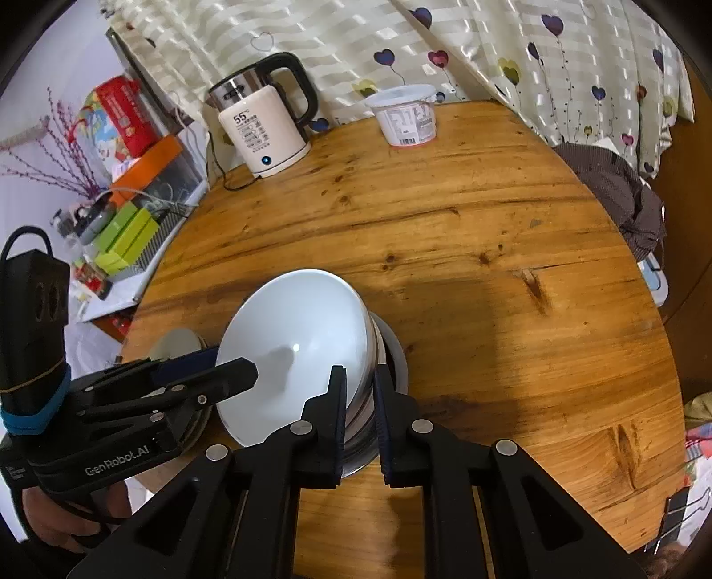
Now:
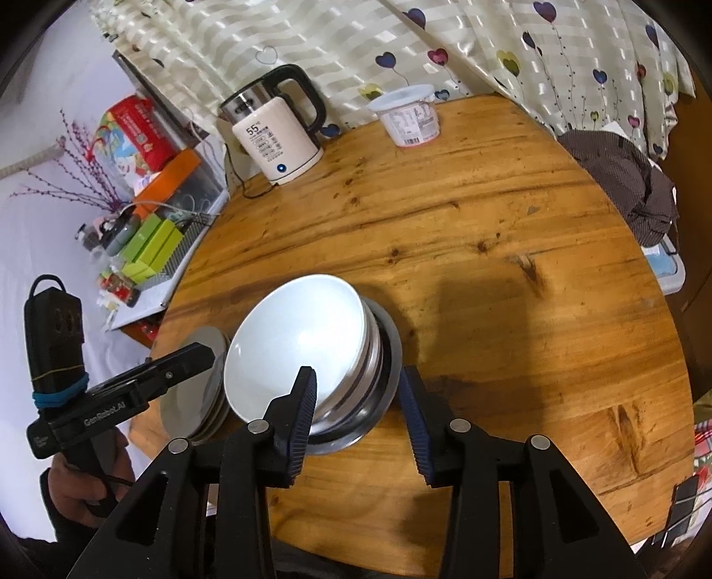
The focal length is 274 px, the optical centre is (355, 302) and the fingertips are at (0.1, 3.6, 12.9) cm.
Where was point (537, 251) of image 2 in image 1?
[541, 266]
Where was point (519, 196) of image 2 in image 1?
[521, 207]
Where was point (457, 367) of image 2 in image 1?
[460, 386]
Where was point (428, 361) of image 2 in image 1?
[428, 379]
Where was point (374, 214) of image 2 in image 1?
[367, 214]
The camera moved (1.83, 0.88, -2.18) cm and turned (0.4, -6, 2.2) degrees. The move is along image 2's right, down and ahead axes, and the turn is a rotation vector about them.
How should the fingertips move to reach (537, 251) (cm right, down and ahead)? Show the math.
Match in image 1: (541, 266)
Lens distortion: noticeable, but triangulation still works here
Corrected for the turn = (541, 266) rotated by (-0.4, 6, -2.2) degrees = (584, 257)
Parallax in x = 584 - 537 = 47 px
Pixels from centre = 584 - 355 = 229 px
Depth = (focal length * move right - pixels from centre * move ahead) / parallax = (274 * 1.83 - 229 * (-2.18)) / 47 = (501.42 - (-499.22)) / 47 = 1000.64 / 47 = 21.3 cm
Right of the camera ~ 17.1 cm
Down from the camera ~ -4.8 cm
Offset = (right, down, depth) - fingertips = (17.1, -4.8, 21.3) - (0.1, 3.6, 12.9) = (17.0, -8.4, 8.4) cm
Would closing now pinch that exact spot? no
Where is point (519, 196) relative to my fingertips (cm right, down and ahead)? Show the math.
Match in image 1: (521, 207)
Lens distortion: noticeable, but triangulation still works here
Corrected for the turn = (521, 207) rotated by (-0.4, 6, -2.2) degrees = (558, 195)
Parallax in x = 558 - 519 = 39 px
Pixels from centre = 558 - 355 = 203 px
Depth = (focal length * move right - pixels from centre * move ahead) / parallax = (274 * 1.83 - 203 * (-2.18)) / 39 = (501.42 - (-442.54)) / 39 = 943.96 / 39 = 24.2 cm
Right of the camera ~ 17.8 cm
Down from the camera ~ -11.5 cm
Offset = (right, down, depth) - fingertips = (17.8, -11.5, 24.2) - (0.1, 3.6, 12.9) = (17.7, -15.1, 11.3) cm
Would closing now pinch that exact spot? no
